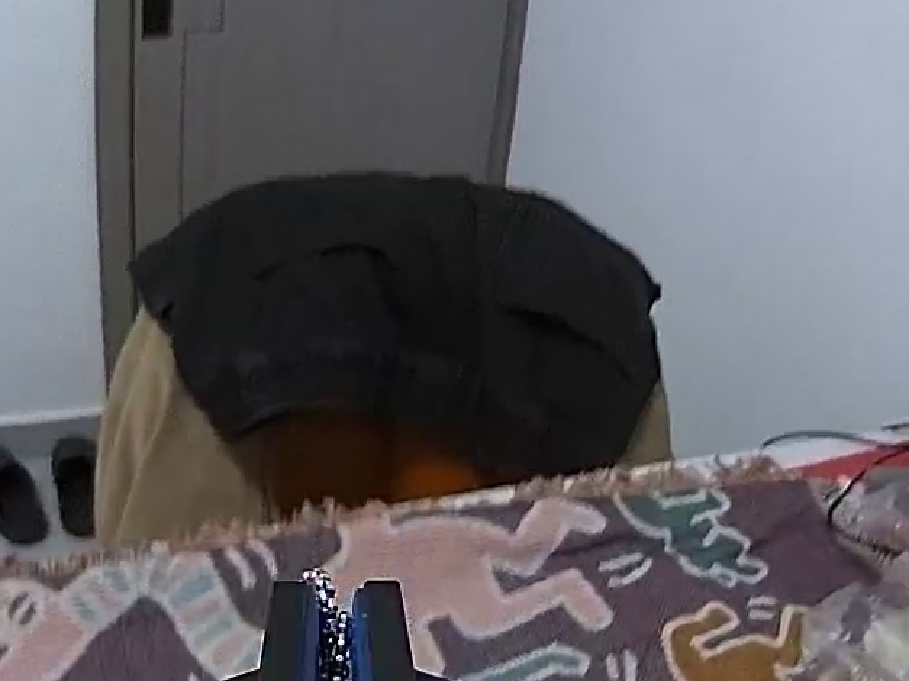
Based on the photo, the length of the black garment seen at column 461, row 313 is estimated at 48.2 cm.
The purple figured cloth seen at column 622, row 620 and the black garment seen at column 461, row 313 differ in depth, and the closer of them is the purple figured cloth.
